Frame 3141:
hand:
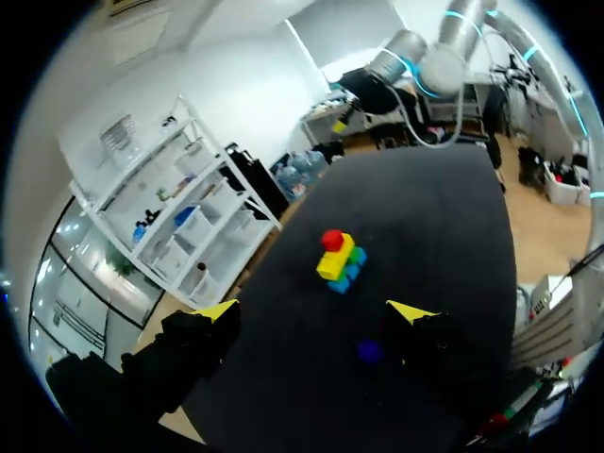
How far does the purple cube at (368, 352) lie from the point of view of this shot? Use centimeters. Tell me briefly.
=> Around 26.5 centimetres.
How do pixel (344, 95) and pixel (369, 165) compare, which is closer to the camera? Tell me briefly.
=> Pixel (369, 165), I think.
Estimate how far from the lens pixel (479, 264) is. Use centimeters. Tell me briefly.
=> 28.2 centimetres.
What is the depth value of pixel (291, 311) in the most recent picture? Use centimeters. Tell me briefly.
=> 43.0 centimetres.
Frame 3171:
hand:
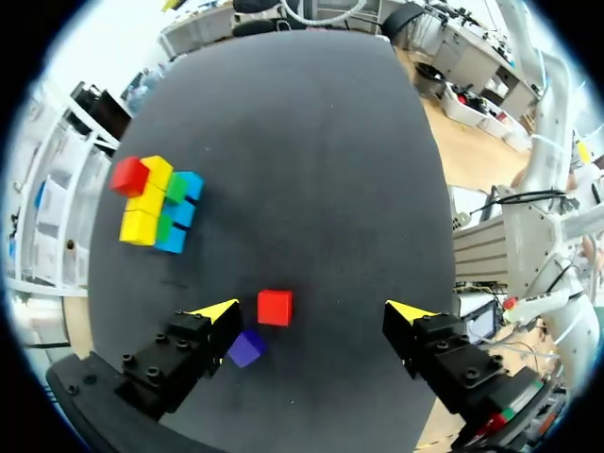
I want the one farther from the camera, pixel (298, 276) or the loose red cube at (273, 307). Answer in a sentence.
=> Pixel (298, 276) is the farther one.
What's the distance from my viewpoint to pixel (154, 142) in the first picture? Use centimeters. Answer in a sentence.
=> The depth is 105.2 centimetres.
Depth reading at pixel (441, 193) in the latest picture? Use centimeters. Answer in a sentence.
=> It's 23.2 centimetres away.
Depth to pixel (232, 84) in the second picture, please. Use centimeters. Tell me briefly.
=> Somewhere near 29.4 centimetres.
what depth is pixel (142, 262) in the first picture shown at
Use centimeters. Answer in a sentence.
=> It's roughly 136.5 centimetres from the lens.
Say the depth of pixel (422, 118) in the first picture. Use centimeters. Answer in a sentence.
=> The depth is 178.4 centimetres.
